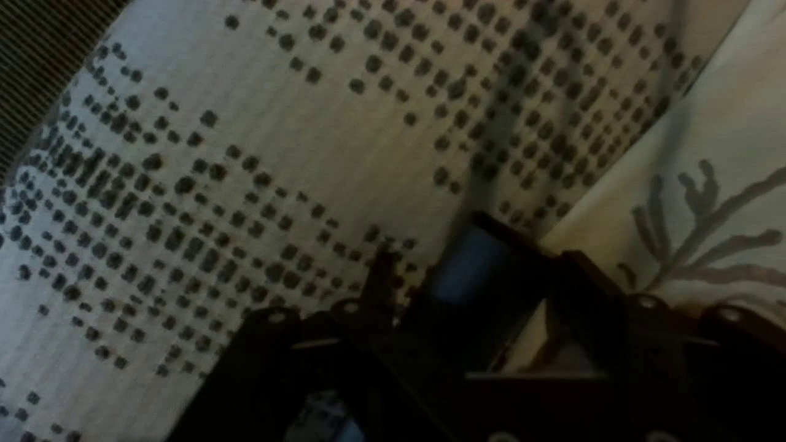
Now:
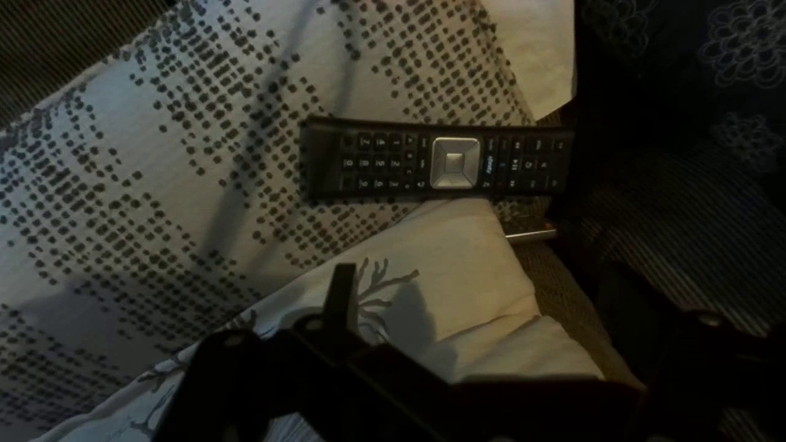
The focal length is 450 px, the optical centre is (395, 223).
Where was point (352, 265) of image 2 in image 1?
on the gripper
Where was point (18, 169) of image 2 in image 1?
[32, 182]
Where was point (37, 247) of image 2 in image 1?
[82, 305]
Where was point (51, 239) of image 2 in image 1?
[100, 283]
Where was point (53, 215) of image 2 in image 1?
[93, 237]
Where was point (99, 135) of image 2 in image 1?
[136, 76]
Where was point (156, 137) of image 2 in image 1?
[224, 43]
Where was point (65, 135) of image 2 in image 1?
[88, 100]
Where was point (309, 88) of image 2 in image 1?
out of view
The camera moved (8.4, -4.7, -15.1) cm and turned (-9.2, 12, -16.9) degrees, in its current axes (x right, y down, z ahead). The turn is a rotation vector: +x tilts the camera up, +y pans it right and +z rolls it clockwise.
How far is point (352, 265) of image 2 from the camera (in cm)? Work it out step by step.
In image 1: it moves with the camera, so can't triangulate
Estimated depth ≈ 14.9 cm
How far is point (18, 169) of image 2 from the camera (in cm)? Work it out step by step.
In image 1: (32, 182)
Lens distortion: small
Without the rotation = (32, 182) rotated by (9.2, -12, 16.9) degrees = (-135, -64)
Parallax in y = -64 - 169 = -233 px
Pixels from centre = -64 - 223 = -287 px
Depth = (focal length · move down - pixels from centre · move ahead) / parallax = (450 · (-4.7) - (-287) · (-15.1)) / (-233) = (-2115 - 4333.7) / (-233) = -6448.7 / (-233) = 27.7 cm
